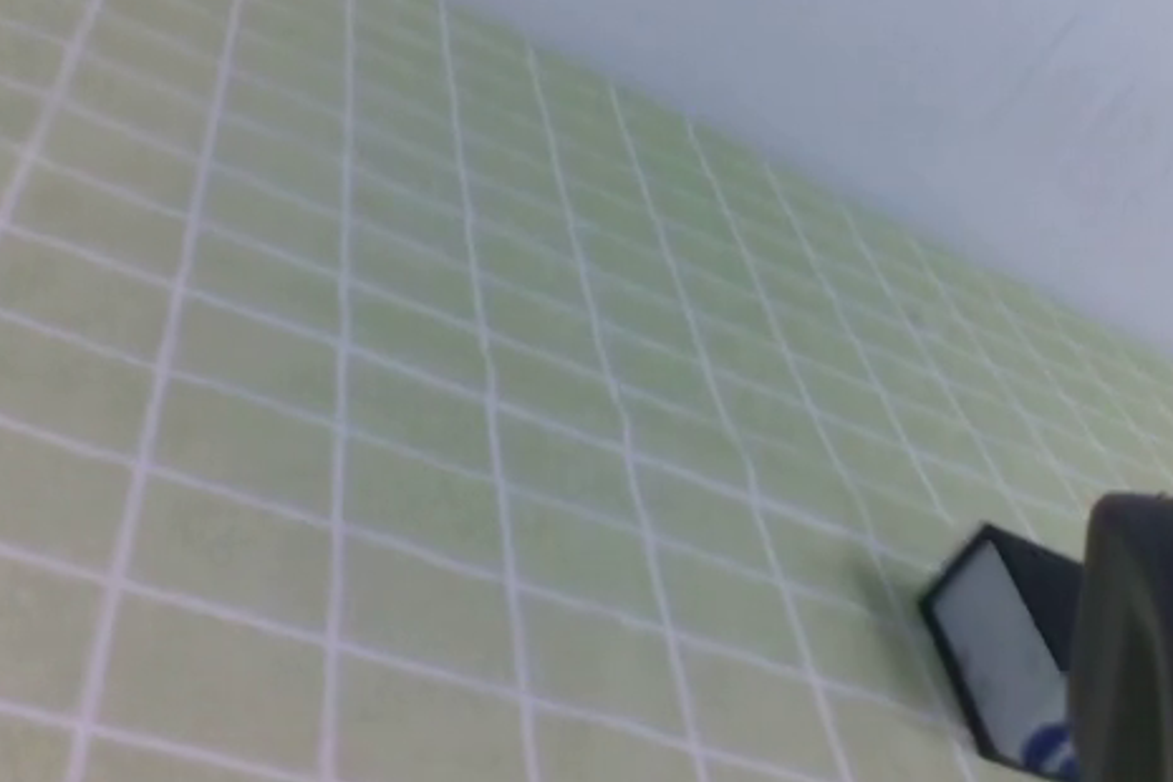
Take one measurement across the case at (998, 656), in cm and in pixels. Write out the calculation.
Actual size ≈ 7.1 cm
Endpoints: (998, 759), (1000, 530)
Apparent size = √((1000 - 998)² + (759 - 530)²) = 229 px
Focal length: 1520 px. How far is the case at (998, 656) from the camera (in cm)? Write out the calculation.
Depth = focal length · actual size / apparent size = 1520 · 7.1 / 229 = 47.1 cm
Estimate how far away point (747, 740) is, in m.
0.393
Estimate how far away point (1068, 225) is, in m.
0.881
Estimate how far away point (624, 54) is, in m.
0.804
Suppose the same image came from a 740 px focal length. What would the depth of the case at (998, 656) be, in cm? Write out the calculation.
Depth = focal length · actual size / apparent size = 740 · 7.1 / 229 = 22.9 cm
